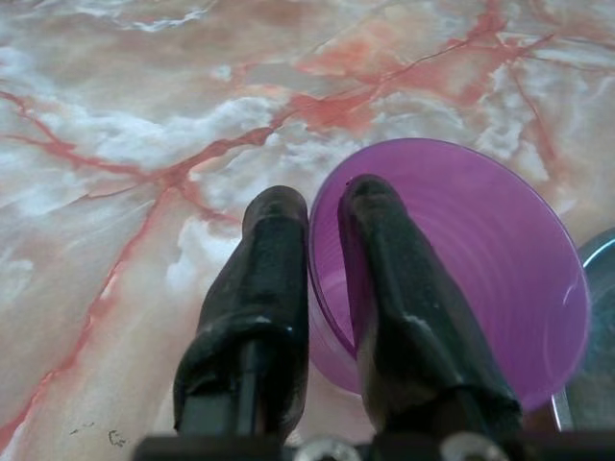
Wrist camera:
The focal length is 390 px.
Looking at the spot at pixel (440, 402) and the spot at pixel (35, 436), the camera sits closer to the spot at pixel (440, 402).
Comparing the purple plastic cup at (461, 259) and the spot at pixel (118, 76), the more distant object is the spot at pixel (118, 76).
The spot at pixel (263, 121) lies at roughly 27 centimetres from the camera.
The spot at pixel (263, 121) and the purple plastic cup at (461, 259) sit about 17 centimetres from each other.
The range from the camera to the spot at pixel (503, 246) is 14 centimetres.
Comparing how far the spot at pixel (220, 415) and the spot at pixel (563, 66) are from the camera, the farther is the spot at pixel (563, 66).
